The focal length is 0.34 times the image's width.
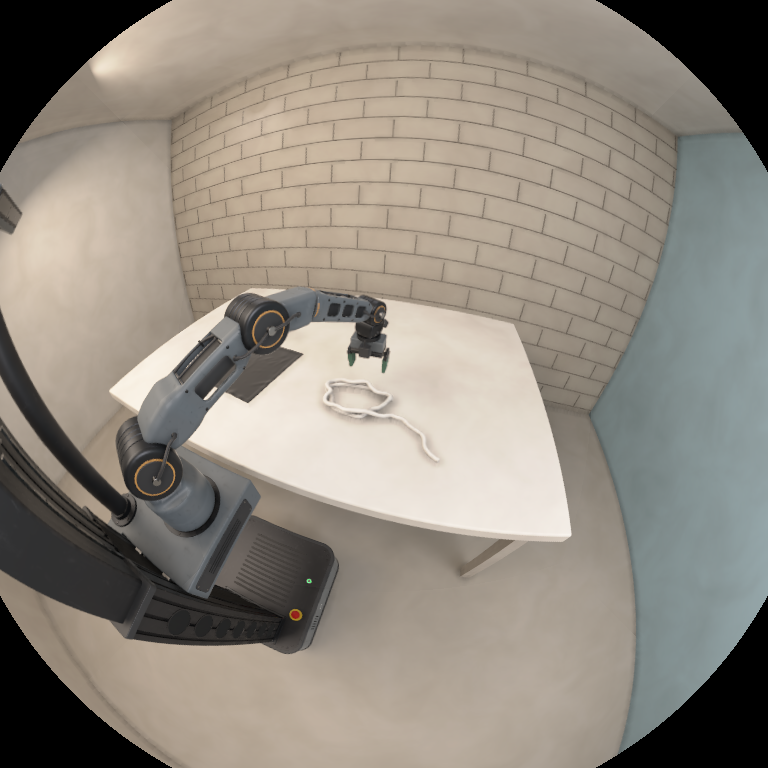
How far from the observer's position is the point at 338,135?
116.0 cm

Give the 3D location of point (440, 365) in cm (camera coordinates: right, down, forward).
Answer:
(23.0, -7.5, 105.7)

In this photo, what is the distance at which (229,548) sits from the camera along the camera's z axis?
1.344ft

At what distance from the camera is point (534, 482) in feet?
2.076

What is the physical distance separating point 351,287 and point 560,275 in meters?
1.491

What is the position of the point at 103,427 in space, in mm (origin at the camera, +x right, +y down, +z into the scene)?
(-2567, 398, 1409)

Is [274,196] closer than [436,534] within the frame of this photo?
No

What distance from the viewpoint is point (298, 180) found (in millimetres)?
1402

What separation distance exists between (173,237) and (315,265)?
1738 mm

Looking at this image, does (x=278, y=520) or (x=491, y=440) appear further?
(x=278, y=520)

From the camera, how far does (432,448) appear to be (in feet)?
2.387

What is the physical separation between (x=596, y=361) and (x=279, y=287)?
8.770 ft

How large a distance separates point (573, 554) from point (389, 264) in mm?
2182

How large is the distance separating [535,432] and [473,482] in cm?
32.7

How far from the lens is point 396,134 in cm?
110.8

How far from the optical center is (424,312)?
147.8 cm

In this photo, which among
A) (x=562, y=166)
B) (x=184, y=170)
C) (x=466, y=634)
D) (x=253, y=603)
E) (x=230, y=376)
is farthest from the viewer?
(x=184, y=170)

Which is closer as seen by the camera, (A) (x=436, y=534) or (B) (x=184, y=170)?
(A) (x=436, y=534)

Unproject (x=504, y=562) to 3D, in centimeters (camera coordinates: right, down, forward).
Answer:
(62.1, 91.9, 104.6)

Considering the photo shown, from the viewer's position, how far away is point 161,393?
0.989ft

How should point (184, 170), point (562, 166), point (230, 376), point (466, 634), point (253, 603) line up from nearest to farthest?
point (230, 376) → point (253, 603) → point (466, 634) → point (562, 166) → point (184, 170)

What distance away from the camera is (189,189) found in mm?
1491

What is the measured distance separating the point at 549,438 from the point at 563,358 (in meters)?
1.336
